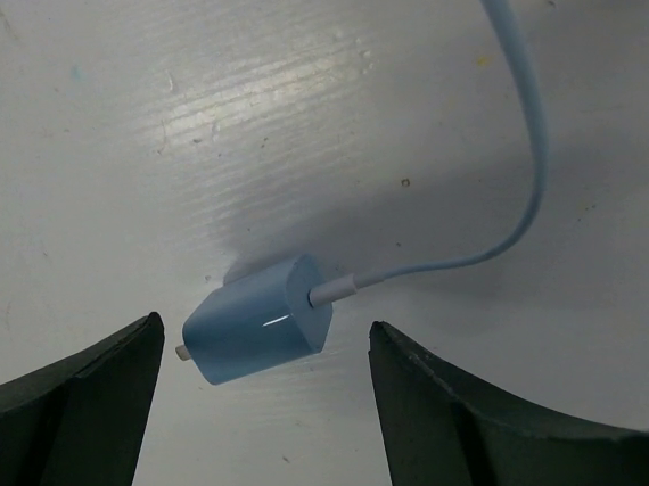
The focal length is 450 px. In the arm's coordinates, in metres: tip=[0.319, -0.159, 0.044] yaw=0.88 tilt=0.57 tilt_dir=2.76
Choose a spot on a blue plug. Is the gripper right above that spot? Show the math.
Blue plug: pixel (257, 323)
Going straight down, the gripper lands at: (265, 329)
Offset right in the image ~ -0.002 m
Offset up in the image ~ 0.002 m
Image right, in the arm's axes = (cos(yaw), sin(yaw)) = (cos(0.88), sin(0.88)) = (0.637, 0.771)
Image up, in the arm's axes = (-sin(yaw), cos(yaw)) = (-0.771, 0.637)
Move = offset right * image right + offset up * image up = -0.002 * (0.637, 0.771) + 0.002 * (-0.771, 0.637) = (-0.003, 0.000) m
Goal = tip + move = (0.319, -0.159) + (-0.003, 0.000) = (0.316, -0.159) m
Length of the move = sqrt((-0.003)**2 + 0.000**2) = 0.003 m
Lined up (within 0.02 m)? 0.003 < 0.02, so yes
